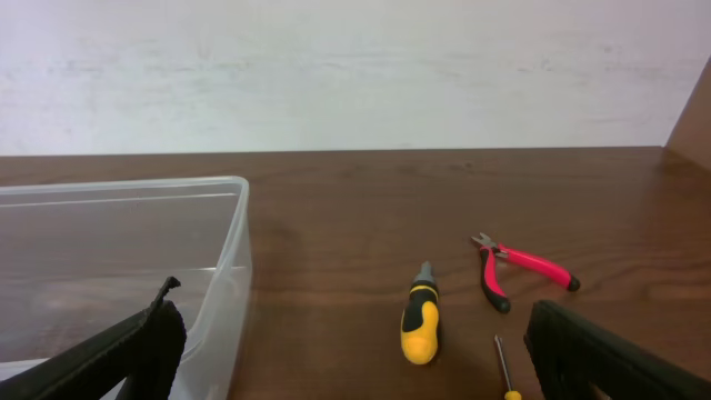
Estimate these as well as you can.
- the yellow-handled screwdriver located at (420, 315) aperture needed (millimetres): 26
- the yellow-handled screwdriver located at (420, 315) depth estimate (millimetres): 273
